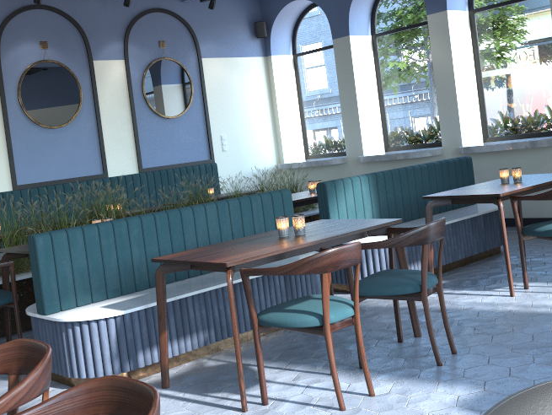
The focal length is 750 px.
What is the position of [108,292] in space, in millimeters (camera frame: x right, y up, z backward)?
(-1091, -550, -4848)

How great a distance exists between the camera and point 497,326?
4.85 metres

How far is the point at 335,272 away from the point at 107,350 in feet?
8.15

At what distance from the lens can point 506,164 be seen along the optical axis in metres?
8.92

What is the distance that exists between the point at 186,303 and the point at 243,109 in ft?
22.3

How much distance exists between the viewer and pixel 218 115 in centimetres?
1093

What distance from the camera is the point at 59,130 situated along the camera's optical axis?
9203mm

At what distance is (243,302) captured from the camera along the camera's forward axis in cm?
510

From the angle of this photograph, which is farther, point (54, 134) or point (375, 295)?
point (54, 134)

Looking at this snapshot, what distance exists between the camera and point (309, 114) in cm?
1179

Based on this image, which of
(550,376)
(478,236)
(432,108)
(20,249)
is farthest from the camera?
(432,108)

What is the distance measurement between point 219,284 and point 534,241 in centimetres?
415

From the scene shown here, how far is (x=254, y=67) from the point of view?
11417mm

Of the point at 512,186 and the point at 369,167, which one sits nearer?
the point at 512,186

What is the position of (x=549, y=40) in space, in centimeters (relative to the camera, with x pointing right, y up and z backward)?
(320, 195, -881)

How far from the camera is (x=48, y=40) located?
9.11m

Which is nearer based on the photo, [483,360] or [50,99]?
[483,360]

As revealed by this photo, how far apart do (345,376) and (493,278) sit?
2.51 m

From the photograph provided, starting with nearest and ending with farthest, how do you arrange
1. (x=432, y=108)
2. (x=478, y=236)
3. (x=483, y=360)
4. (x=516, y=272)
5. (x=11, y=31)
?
(x=483, y=360) < (x=516, y=272) < (x=478, y=236) < (x=11, y=31) < (x=432, y=108)

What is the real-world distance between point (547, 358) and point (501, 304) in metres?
1.27

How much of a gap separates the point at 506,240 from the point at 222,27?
6.66 meters

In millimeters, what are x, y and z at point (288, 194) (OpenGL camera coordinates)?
(99, 105, -5963)

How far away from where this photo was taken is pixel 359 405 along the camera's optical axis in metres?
3.74
